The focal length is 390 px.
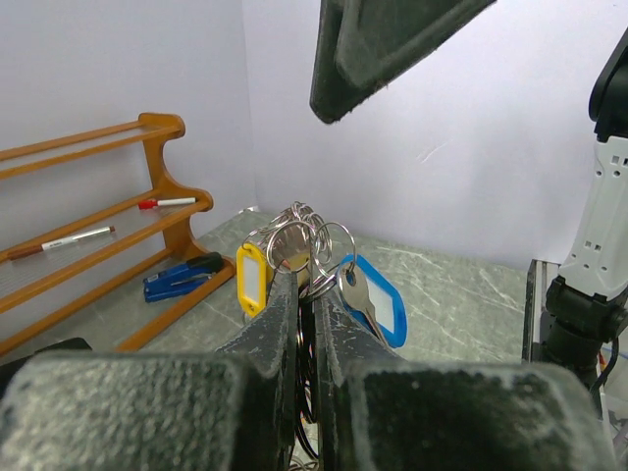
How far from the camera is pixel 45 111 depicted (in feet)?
1.912

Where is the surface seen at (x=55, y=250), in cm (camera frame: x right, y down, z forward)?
(-38.4, 1.9, 56.6)

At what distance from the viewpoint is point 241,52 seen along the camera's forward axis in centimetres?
92.0

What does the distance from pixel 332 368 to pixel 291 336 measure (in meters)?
0.025

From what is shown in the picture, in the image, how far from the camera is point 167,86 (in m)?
0.765

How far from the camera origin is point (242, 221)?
100.8 cm

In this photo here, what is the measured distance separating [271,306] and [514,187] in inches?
31.28

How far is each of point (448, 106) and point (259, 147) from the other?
1.613ft

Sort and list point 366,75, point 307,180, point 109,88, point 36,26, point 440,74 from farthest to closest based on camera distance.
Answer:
point 307,180, point 440,74, point 109,88, point 36,26, point 366,75

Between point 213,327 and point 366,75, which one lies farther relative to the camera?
point 213,327

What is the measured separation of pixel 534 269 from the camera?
2.606ft

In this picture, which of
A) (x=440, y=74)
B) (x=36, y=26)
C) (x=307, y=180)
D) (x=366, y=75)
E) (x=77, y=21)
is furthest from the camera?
(x=307, y=180)

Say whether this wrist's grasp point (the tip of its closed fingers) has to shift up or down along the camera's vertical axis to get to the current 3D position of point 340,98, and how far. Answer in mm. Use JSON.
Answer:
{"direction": "up", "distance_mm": 67}

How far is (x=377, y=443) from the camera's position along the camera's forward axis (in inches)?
1.23

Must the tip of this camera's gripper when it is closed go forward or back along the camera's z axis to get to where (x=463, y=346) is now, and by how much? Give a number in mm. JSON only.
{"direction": "forward", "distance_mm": 446}

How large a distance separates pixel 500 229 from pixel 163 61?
0.772 metres

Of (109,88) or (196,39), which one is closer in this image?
(109,88)

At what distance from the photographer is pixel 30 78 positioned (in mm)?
556

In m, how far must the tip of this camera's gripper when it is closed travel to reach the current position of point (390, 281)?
0.630

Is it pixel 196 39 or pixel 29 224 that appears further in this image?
pixel 196 39

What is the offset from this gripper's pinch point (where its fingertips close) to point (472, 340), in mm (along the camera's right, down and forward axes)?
(252, 143, 459)

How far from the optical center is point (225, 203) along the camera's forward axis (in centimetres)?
100.8

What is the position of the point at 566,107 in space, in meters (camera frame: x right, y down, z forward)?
(0.453, -0.233, 0.678)

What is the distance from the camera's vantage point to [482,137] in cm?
76.3

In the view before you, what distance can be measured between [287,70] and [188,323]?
61.2 centimetres

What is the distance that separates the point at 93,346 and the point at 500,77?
847 millimetres

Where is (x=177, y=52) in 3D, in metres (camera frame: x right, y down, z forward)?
(-0.273, -0.373, 0.765)
